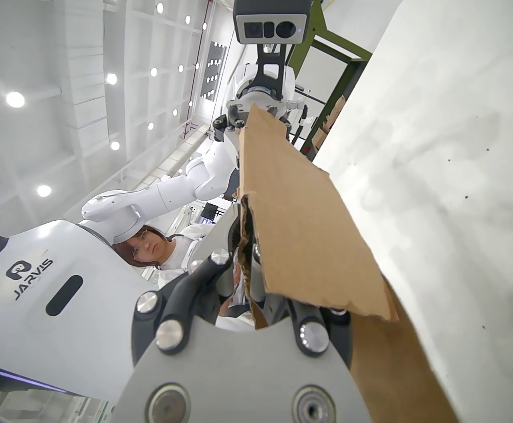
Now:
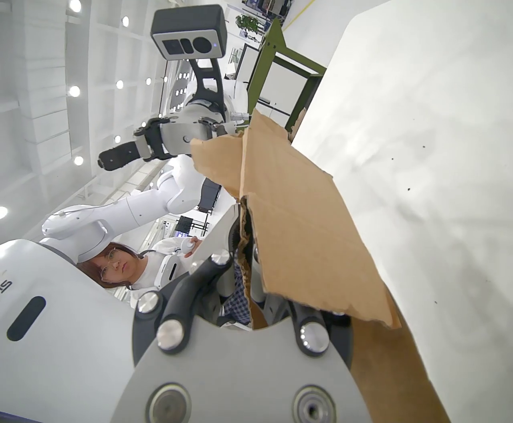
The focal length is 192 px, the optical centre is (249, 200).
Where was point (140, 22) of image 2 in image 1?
[174, 8]
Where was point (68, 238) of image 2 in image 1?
[105, 221]
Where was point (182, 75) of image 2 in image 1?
[213, 62]
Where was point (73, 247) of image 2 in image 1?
[109, 229]
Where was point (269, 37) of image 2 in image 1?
[310, 19]
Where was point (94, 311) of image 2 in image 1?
[126, 288]
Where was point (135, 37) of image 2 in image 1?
[169, 24]
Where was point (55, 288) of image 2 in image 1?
[91, 268]
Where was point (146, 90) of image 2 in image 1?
[178, 77]
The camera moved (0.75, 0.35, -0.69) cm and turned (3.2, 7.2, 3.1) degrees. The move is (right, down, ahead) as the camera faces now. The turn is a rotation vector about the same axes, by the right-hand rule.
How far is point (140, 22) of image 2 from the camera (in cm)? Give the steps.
In image 1: (174, 8)
Lens distortion: too large to triangulate
Depth ≈ 415.2 cm
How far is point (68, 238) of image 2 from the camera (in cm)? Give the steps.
In image 1: (105, 221)
Lens distortion: too large to triangulate
Depth ≈ 43.3 cm
